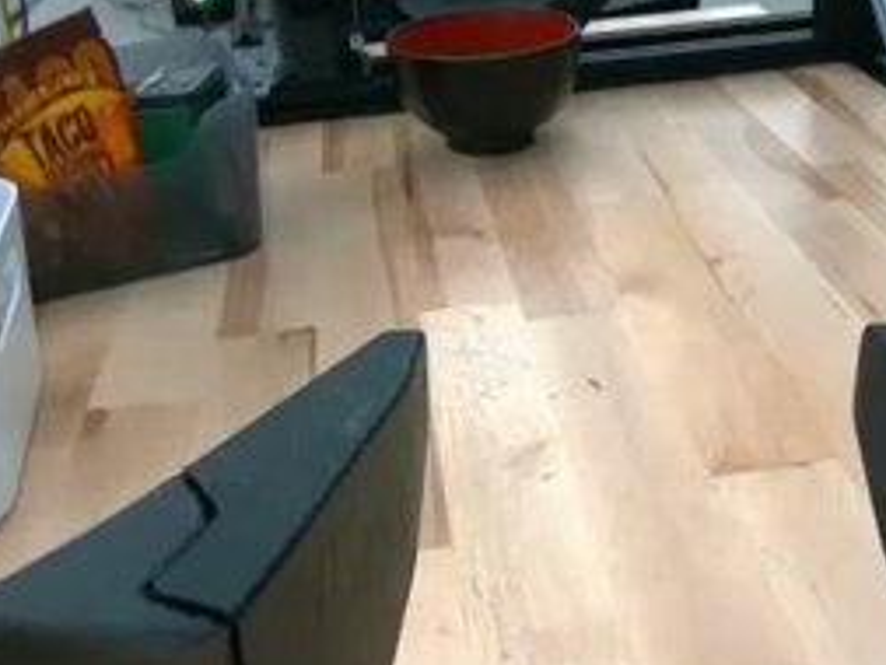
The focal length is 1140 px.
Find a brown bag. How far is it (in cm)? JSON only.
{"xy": [47, 92], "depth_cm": 50.5}
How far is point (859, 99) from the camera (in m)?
0.728
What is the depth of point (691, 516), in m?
0.360
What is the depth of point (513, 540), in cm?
35.5
